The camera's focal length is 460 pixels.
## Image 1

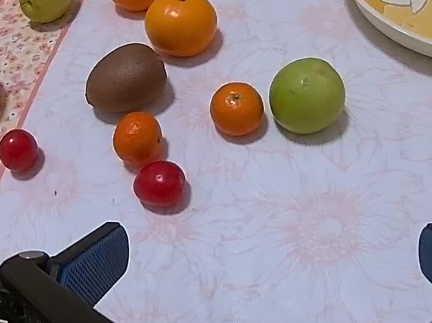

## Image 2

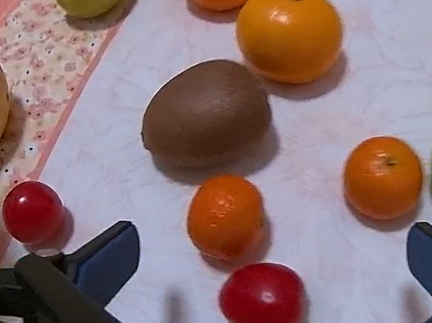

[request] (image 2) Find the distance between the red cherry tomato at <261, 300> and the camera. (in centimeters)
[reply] ~16.1 cm
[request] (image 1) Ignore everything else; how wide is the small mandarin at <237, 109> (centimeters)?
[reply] ~3.8 cm
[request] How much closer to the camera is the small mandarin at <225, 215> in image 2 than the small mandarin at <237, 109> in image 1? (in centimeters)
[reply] 13.1 cm
